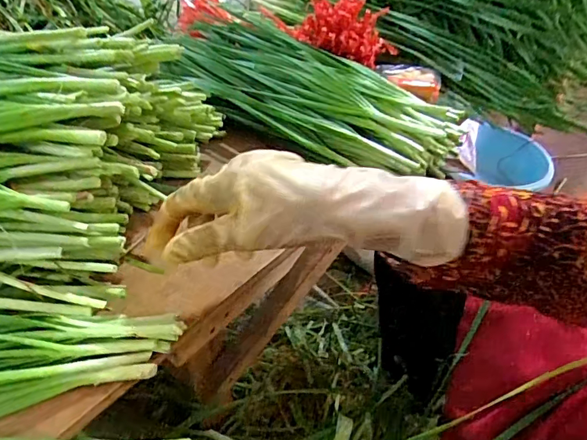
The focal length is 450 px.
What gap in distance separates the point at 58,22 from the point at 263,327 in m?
0.776

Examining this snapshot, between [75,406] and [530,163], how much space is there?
4.305 ft

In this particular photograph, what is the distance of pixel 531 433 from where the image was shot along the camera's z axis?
383 mm

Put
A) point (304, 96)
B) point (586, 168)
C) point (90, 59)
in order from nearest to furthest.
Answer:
point (90, 59)
point (304, 96)
point (586, 168)

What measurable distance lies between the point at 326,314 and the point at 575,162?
3.235ft

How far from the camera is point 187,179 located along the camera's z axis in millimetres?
457

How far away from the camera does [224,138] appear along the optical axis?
20.04 inches

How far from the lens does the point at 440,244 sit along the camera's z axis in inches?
11.52

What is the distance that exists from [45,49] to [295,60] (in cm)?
26.6

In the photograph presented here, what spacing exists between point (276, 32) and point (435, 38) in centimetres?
21.9

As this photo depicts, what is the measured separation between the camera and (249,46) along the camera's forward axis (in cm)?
59.4

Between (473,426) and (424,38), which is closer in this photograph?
(473,426)

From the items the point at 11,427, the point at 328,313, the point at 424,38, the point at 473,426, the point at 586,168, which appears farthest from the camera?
the point at 586,168

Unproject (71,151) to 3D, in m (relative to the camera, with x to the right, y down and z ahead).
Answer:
(-0.155, -0.048, 0.311)

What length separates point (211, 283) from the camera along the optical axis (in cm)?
35.8

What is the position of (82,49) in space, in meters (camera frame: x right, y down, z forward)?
(-0.165, -0.133, 0.348)

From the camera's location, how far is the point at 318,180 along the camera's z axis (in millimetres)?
278

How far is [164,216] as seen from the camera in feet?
0.993

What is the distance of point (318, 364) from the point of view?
60.3cm

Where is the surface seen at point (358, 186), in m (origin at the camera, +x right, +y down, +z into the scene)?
(0.040, -0.021, 0.278)

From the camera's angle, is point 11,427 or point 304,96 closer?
point 11,427

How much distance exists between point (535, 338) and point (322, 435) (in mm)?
248

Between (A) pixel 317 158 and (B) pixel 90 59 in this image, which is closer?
(B) pixel 90 59
